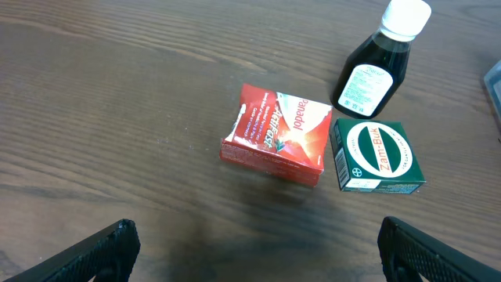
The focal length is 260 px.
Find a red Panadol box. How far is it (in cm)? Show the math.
Position in the image: (275, 141)
Edges: (236, 121), (324, 146)
Size in pixels = √((324 − 236)² + (146 − 121)²) = 91 px
Actual size ≈ 7.5 cm
Depth = focal length × actual size / size in pixels = 260 × 7.5 / 91 = 21.4 cm
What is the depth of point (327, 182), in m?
0.223
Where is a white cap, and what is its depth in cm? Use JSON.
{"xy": [408, 12], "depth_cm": 18.6}
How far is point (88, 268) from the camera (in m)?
0.073
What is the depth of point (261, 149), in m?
0.202
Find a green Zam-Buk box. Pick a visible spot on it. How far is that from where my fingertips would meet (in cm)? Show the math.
Where the fingertips would meet: at (249, 231), depth ≈ 9.5 cm
Green Zam-Buk box: at (378, 168), depth ≈ 20.7 cm
Ahead = object depth − fingertip depth = 20.7 − 9.5 = 11.2 cm
Right of the fingertips ≈ 10.4 cm
Down from the fingertips ≈ -1.1 cm
Straight-line distance = √(ahead² + right² + down²) = √(11.2² + 10.4² + (-1.1)²) = 15.3 cm
